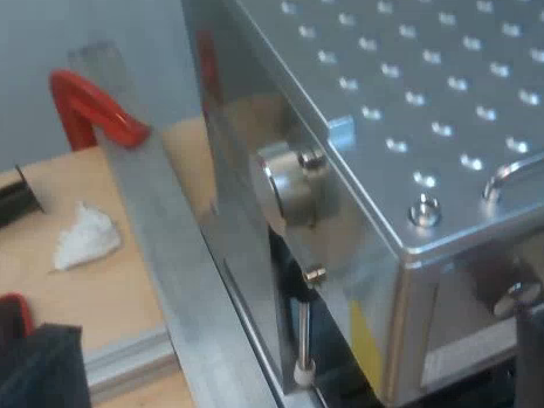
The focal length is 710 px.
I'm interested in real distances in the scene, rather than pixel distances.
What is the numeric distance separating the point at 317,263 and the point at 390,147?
7.9 centimetres

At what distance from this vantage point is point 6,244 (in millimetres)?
650

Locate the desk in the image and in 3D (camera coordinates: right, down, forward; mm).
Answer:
(60,294), at (-181, 77, 611)

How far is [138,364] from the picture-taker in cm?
53.2

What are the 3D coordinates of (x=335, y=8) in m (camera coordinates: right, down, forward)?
(0.026, -0.081, 0.296)

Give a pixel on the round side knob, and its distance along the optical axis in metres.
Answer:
[288, 182], 0.285 metres

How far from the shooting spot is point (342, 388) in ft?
1.562

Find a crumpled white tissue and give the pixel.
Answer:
(85, 235)

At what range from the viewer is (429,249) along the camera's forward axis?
0.219 meters

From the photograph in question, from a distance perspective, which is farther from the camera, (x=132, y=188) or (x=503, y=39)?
(x=132, y=188)

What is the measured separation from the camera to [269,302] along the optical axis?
459 millimetres

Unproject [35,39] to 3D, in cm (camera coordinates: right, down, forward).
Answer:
(-24.0, -16.8, 73.0)

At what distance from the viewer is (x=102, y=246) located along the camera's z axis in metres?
0.624

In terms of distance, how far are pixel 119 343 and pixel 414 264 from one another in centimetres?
37.2

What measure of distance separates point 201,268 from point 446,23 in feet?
1.070

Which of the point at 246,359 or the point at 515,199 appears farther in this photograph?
the point at 246,359

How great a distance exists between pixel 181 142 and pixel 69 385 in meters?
0.625

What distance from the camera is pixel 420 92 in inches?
10.33

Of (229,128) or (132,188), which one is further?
(132,188)

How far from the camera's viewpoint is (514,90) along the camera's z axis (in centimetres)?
25.8
